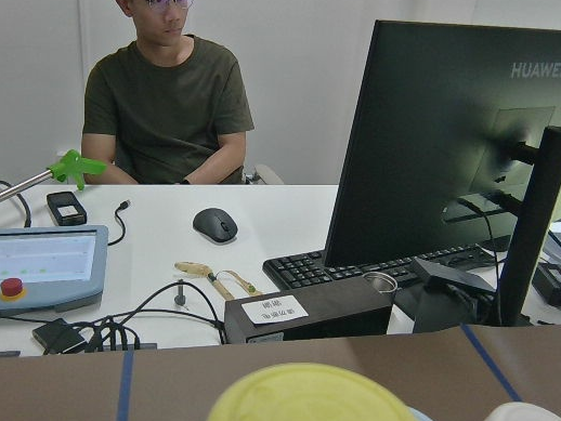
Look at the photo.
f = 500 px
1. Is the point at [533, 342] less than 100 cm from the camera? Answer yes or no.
Yes.
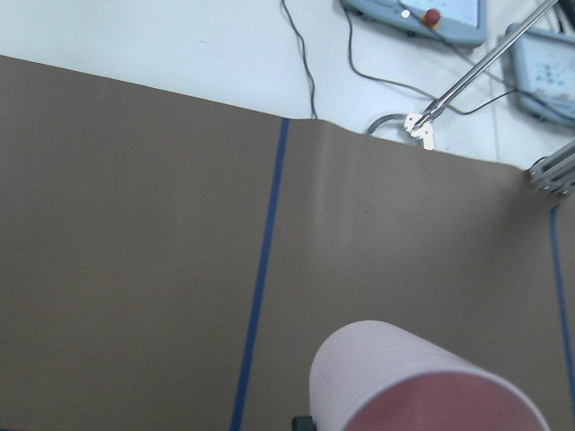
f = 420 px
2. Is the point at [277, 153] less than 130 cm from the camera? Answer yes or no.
Yes.
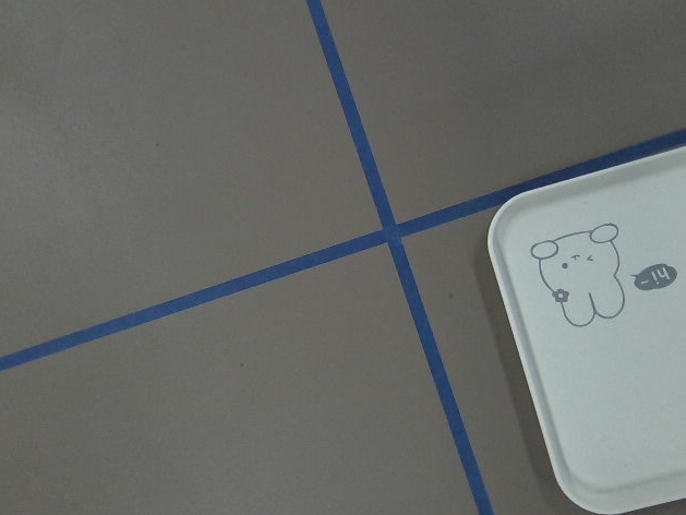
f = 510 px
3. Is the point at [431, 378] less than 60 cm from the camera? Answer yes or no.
Yes.
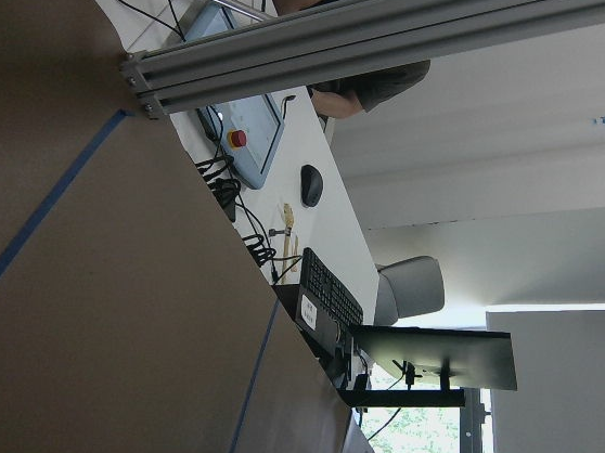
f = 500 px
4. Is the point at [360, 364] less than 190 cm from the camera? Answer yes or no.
Yes.
